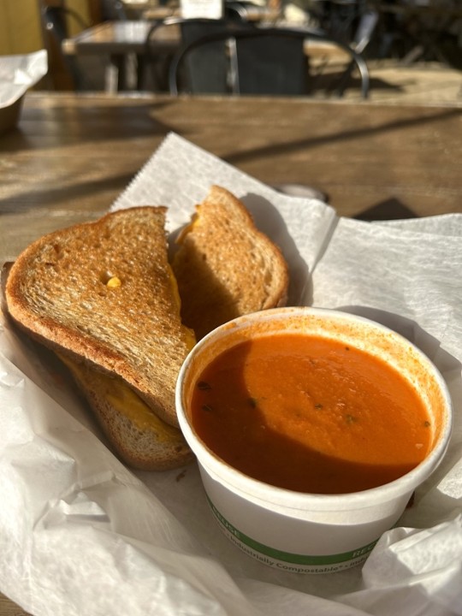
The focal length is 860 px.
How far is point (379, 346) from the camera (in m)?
0.390
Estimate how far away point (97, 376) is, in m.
0.403
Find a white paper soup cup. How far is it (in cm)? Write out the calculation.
Position in the image: (312, 513)
Edges: (284, 570), (343, 313)
Size in pixels = √((343 − 284)² + (570 − 313)²) = 264 px
Real size ≈ 10.6 cm
Depth = focal length × real size ÷ size in pixels = 860 × 10.6 ÷ 264 = 34.5 cm
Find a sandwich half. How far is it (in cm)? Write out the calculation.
Position in the image: (112, 327)
Edges: (74, 227), (166, 468)
Size in pixels = √((166 − 74)² + (468 − 227)²) = 258 px
Real size ≈ 12.7 cm
Depth = focal length × real size ÷ size in pixels = 860 × 12.7 ÷ 258 = 42.3 cm
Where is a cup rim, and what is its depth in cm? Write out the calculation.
Position in the image: (311, 499)
Edges: (178, 406), (442, 453)
Size in pixels = √((442 − 178)² + (453 − 406)²) = 268 px
Real size ≈ 10.2 cm
Depth = focal length × real size ÷ size in pixels = 860 × 10.2 ÷ 268 = 32.7 cm
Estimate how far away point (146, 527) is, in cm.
33.3
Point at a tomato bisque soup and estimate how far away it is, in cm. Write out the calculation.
Position in the image: (310, 415)
Edges: (192, 393), (430, 437)
Size in pixels = √((430 − 192)² + (437 − 393)²) = 242 px
Real size ≈ 10.2 cm
Depth = focal length × real size ÷ size in pixels = 860 × 10.2 ÷ 242 = 36.2 cm
